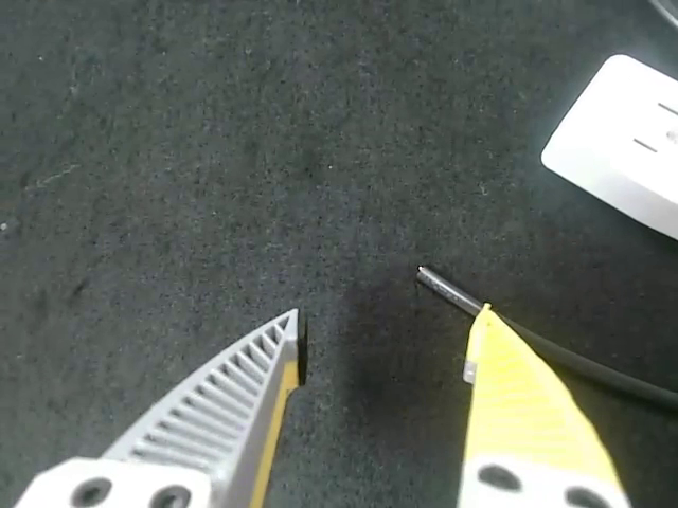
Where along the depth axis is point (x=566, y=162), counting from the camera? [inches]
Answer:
around 5.0in
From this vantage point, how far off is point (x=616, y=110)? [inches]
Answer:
around 4.6in
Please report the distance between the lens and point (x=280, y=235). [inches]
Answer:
around 5.6in
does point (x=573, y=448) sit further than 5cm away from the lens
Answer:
yes
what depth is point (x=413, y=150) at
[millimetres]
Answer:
around 140mm
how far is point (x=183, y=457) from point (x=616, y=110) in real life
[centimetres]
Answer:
around 12.3cm
